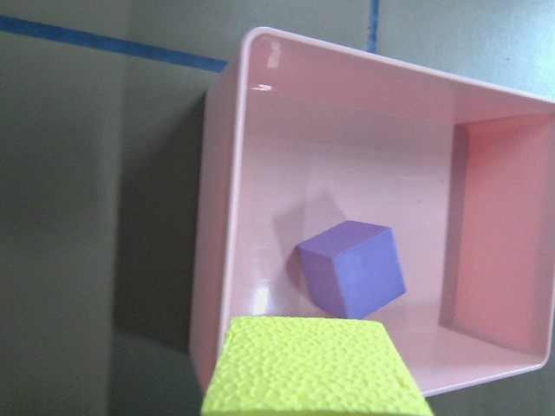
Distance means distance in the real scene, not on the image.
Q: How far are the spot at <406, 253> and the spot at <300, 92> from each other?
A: about 204 millimeters
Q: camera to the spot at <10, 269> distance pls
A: about 271 millimeters
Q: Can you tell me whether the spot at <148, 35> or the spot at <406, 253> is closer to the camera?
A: the spot at <148, 35>
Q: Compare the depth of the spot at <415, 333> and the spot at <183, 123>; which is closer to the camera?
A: the spot at <183, 123>
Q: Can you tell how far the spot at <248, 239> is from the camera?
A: about 345 millimeters
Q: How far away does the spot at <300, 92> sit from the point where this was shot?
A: about 342 millimeters
